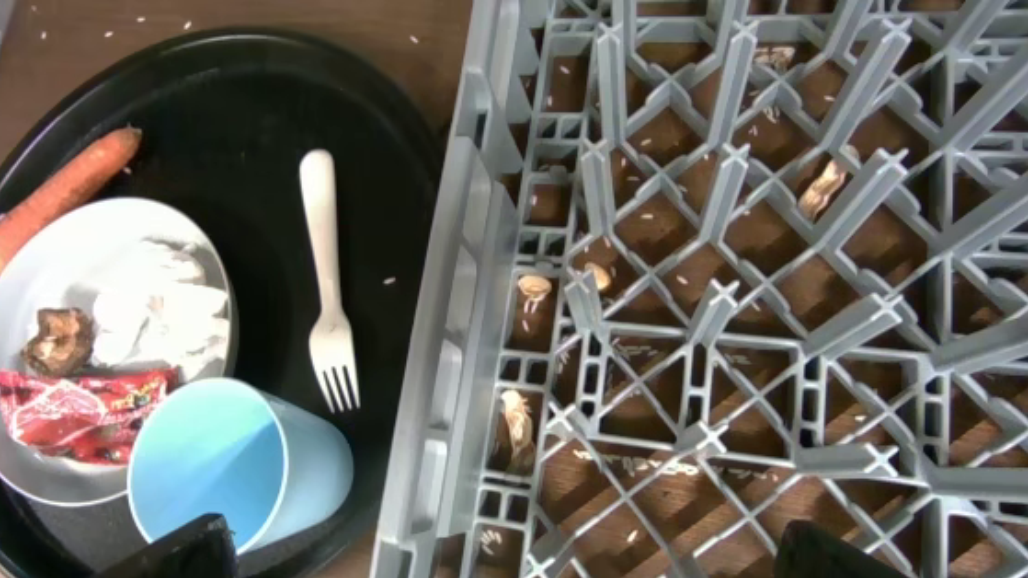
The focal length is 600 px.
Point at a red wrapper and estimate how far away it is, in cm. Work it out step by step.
Pixel: (74, 416)
Opposite edges: (85, 378), (87, 462)
Apparent span = √((87 − 85)² + (462 − 378)²) = 84 px
True span ≈ 5.0 cm
Depth = focal length × true span / apparent span = 600 × 5.0 / 84 = 35.7 cm
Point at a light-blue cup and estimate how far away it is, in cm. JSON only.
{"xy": [238, 457], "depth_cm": 30.7}
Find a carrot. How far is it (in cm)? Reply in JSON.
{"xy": [83, 175], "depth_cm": 38.7}
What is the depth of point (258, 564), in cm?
32.4
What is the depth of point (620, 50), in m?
0.254
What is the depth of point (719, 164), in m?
0.230
